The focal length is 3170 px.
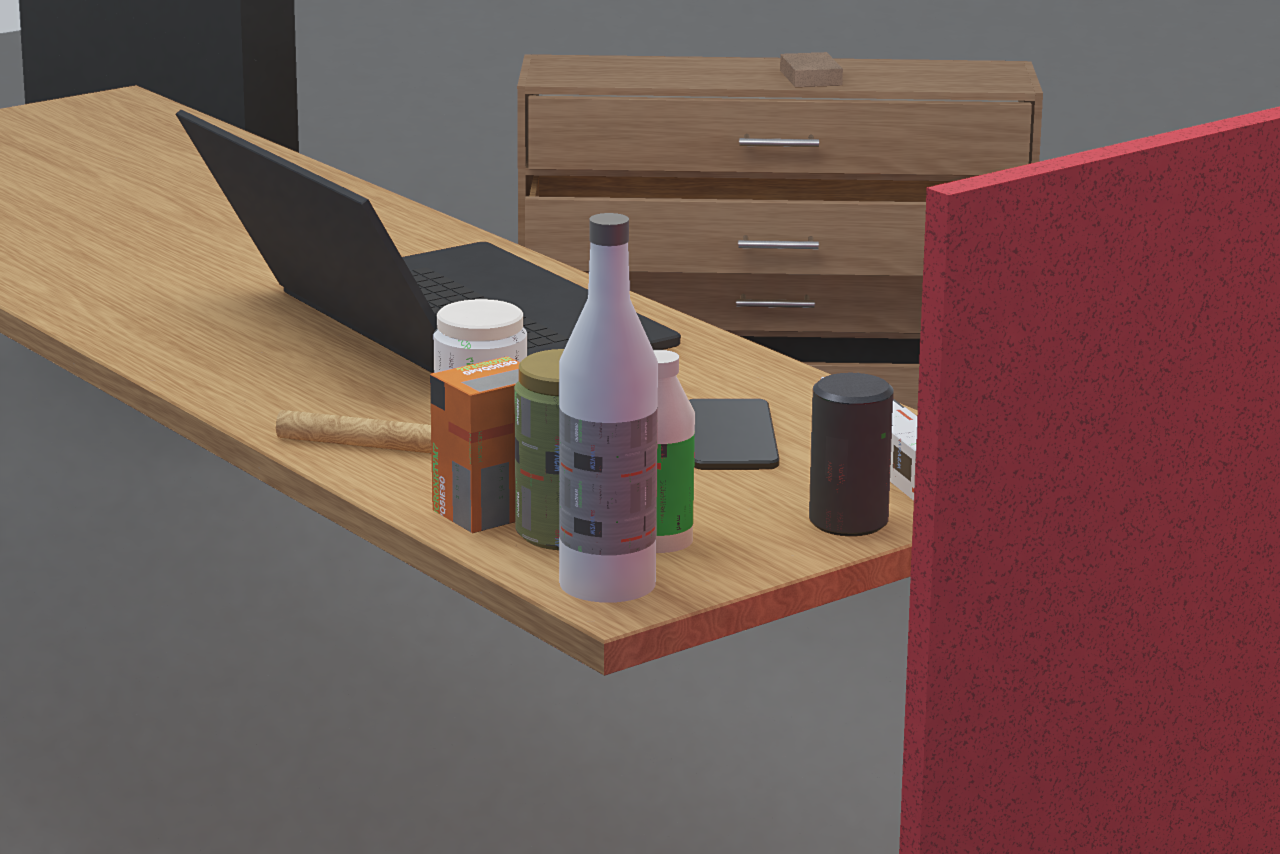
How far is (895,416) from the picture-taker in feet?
8.97

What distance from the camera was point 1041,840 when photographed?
2.22 m

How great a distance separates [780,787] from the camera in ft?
12.29

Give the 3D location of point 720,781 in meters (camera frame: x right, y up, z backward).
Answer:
(0.095, -0.420, -3.760)

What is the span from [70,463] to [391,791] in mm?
1177

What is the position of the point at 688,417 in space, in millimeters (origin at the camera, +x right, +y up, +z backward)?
(39, 8, -2542)

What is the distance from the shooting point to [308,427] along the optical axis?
2781 mm

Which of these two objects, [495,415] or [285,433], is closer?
[495,415]

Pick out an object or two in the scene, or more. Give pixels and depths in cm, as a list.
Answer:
- bottle (608, 434): 242.6 cm
- can (850, 454): 257.5 cm

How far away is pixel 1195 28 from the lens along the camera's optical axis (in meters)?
7.29

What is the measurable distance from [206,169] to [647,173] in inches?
39.65

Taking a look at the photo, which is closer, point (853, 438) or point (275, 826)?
point (853, 438)

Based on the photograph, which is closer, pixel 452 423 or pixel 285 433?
pixel 452 423

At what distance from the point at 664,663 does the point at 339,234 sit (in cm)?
129.7

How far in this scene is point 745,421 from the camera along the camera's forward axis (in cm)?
282.8

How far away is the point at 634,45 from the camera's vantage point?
7.10 metres

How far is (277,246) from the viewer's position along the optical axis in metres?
3.09

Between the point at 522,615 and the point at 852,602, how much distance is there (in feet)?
5.90
